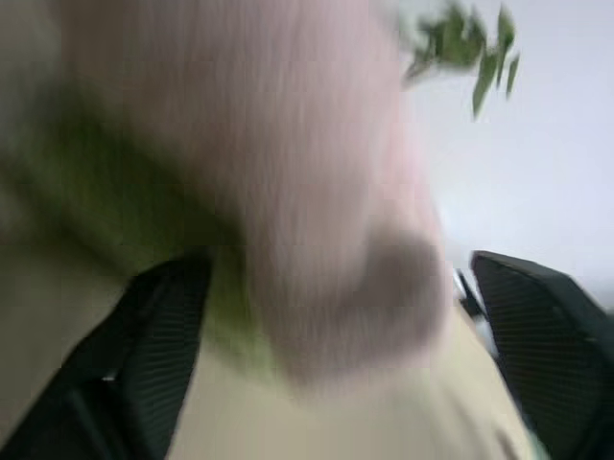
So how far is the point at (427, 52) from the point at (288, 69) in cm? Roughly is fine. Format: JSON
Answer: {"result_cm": 53}
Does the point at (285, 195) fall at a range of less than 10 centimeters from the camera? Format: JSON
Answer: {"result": true}
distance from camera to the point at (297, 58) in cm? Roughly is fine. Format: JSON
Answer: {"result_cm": 6}
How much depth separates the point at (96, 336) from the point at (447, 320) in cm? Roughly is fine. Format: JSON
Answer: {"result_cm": 3}
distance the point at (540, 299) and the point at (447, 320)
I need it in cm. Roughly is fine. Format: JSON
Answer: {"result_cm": 2}
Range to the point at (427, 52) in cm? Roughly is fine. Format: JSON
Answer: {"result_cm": 51}
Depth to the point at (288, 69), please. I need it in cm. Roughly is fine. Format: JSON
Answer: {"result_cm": 6}
